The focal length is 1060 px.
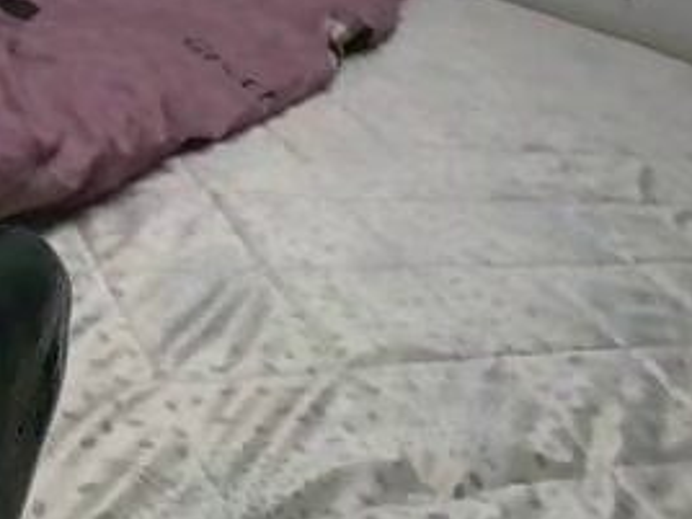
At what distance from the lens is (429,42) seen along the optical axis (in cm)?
115.8

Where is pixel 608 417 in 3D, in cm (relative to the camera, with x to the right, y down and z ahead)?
(14.3, 8.6, 57.5)

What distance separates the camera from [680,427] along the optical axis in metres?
0.583

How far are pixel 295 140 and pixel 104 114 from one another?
184 mm

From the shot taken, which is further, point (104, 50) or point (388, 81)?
point (388, 81)

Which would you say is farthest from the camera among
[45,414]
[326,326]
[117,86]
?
[117,86]

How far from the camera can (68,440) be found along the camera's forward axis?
44.7 cm

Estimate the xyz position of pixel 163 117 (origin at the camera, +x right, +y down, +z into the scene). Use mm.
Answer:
(-125, -97, 710)

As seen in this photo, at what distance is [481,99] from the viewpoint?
1.024m

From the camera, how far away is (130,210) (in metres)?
0.640

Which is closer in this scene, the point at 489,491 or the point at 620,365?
the point at 489,491

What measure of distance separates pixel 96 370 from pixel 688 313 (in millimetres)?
418

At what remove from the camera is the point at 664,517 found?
0.505 meters

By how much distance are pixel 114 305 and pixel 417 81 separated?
0.549 meters

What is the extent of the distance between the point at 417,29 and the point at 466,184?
0.420 m

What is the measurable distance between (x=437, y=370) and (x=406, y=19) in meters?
0.738

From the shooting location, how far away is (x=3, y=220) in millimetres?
582

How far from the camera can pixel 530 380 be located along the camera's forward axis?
1.924 feet

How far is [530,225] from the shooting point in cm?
77.8

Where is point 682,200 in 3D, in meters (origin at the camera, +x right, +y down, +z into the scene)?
(0.295, -0.052, 0.916)

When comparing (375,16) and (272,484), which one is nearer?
(272,484)

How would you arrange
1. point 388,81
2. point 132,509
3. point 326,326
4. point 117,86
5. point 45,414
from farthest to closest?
point 388,81
point 117,86
point 326,326
point 132,509
point 45,414

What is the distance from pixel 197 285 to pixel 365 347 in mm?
100
